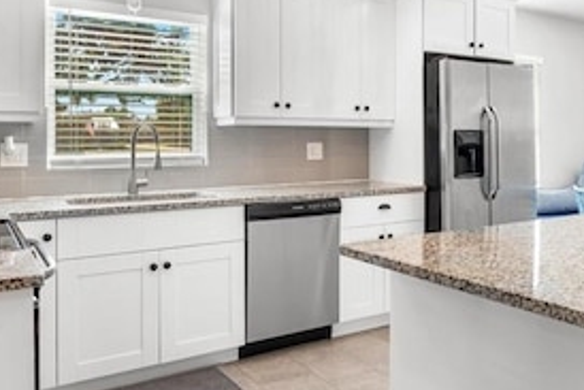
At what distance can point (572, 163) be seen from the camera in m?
5.82

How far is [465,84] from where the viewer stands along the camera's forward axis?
3837 mm

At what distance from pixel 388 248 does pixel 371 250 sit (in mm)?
54

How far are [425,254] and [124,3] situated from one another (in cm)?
260

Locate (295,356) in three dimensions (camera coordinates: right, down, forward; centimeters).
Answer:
(4, 88, 348)

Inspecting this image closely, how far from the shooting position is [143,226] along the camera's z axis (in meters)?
3.07

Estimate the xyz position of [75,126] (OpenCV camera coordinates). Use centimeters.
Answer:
(-116, -39, 345)

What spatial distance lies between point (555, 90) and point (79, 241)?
463cm

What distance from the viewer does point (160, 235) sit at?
3.11m

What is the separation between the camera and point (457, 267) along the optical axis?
4.75 ft

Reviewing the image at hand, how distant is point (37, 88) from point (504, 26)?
3.08m

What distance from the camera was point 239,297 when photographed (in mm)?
3348

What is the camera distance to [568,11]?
210 inches

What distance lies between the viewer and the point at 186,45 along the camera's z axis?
3.72 m

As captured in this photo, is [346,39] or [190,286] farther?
[346,39]

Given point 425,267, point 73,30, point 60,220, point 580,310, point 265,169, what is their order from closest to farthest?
point 580,310 < point 425,267 < point 60,220 < point 73,30 < point 265,169

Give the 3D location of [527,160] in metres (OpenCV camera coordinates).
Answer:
(1.67, -0.24, 4.09)

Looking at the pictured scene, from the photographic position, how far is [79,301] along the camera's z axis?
297 cm

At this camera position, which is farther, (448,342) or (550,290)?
(448,342)

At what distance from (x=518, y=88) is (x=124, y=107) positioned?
2583mm

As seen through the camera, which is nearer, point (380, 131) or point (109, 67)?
point (109, 67)

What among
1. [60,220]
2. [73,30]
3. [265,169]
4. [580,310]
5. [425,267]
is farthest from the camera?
[265,169]

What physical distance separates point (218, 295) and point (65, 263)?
30.4 inches
